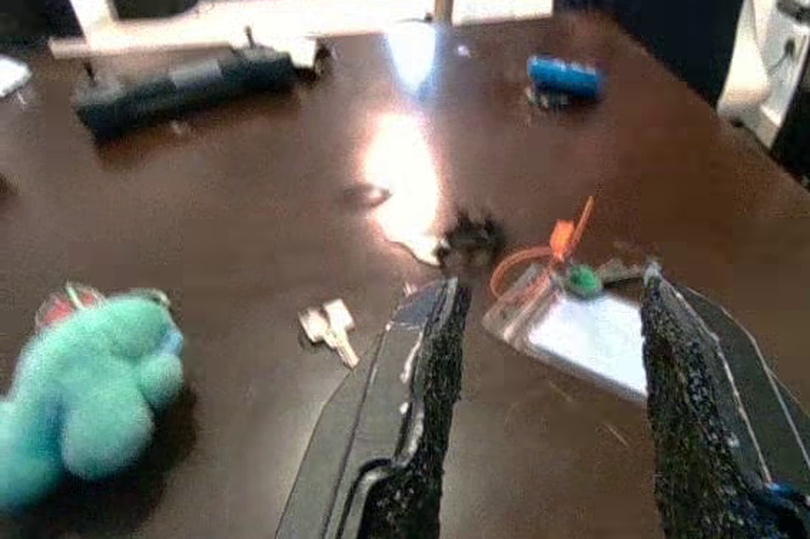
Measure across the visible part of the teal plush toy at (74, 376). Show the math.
Real span ≈ 7.1 cm
Edge pixels: (54, 321), (110, 474)
Span in the image = √((110 − 54)² + (474 − 321)²) = 163 px
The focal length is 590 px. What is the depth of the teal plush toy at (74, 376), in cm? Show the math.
Distance from the camera = focal length × real span / span in the image = 590 × 7.1 / 163 = 25.7 cm
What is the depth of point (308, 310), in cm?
32.9
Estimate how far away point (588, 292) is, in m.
0.331
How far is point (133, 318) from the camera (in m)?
0.266
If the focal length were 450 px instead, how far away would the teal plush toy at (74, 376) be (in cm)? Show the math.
Distance from the camera = focal length × real span / span in the image = 450 × 7.1 / 163 = 19.6 cm
